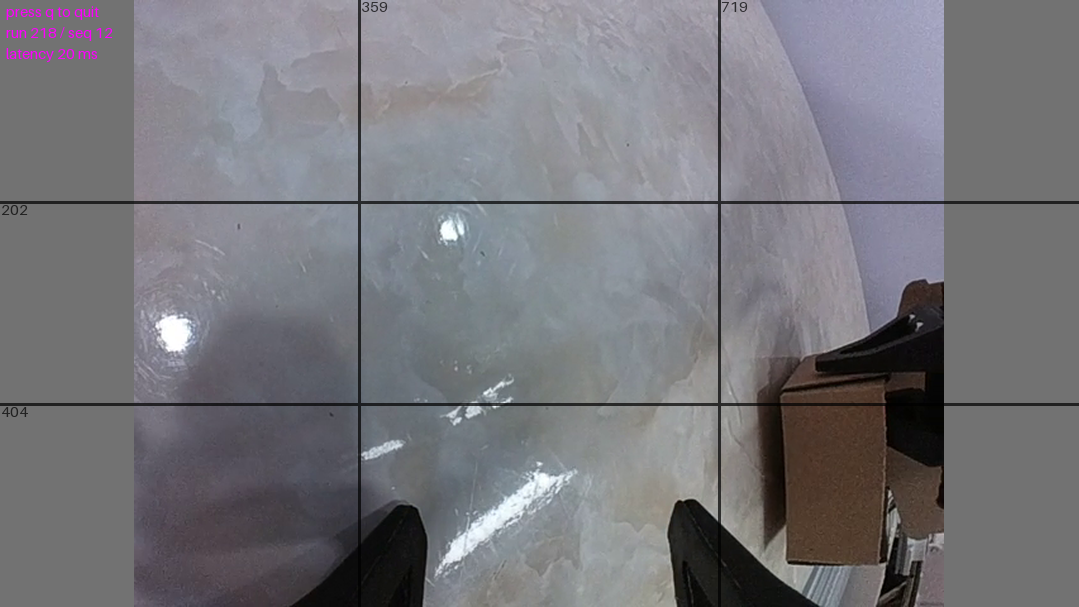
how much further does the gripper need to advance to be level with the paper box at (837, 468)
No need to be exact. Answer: 7 centimeters
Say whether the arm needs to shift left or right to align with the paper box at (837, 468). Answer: right
